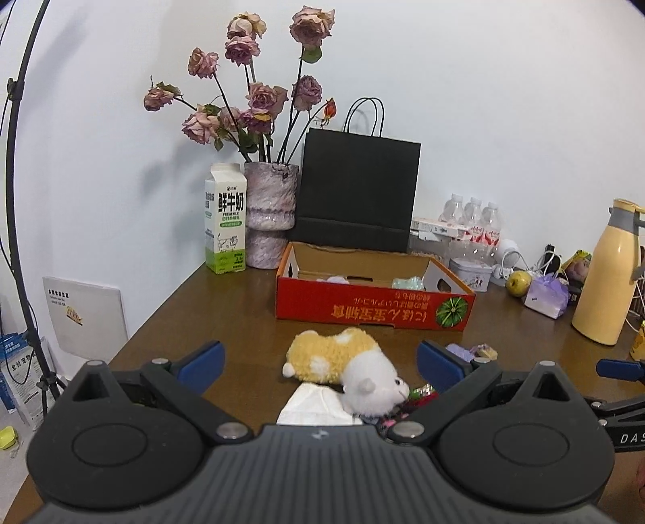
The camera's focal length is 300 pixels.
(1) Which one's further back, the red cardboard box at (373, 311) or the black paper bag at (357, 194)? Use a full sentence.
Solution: From the camera's viewpoint, the farther of the red cardboard box at (373, 311) and the black paper bag at (357, 194) is the black paper bag.
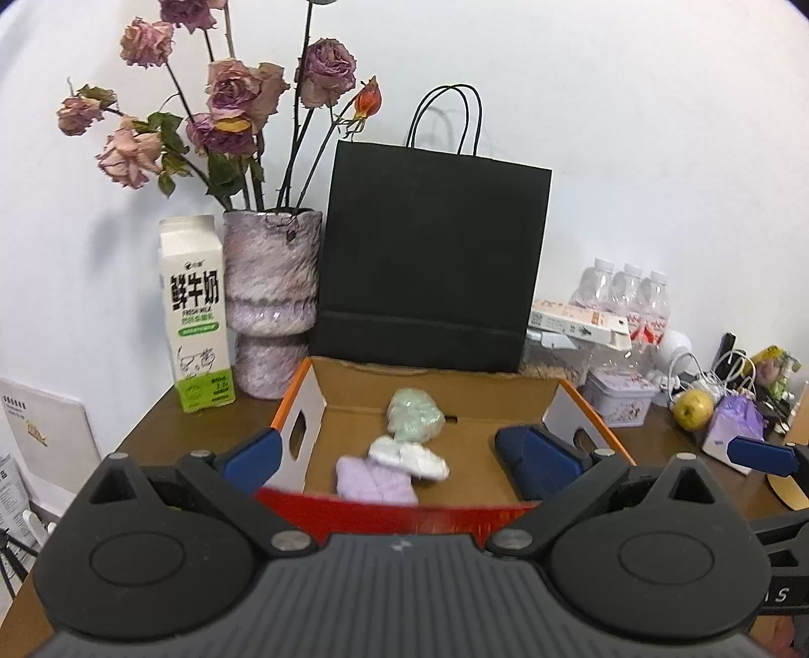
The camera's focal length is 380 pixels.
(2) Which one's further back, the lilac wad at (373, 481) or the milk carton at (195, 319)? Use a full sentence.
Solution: From the camera's viewpoint, the farther of the lilac wad at (373, 481) and the milk carton at (195, 319) is the milk carton.
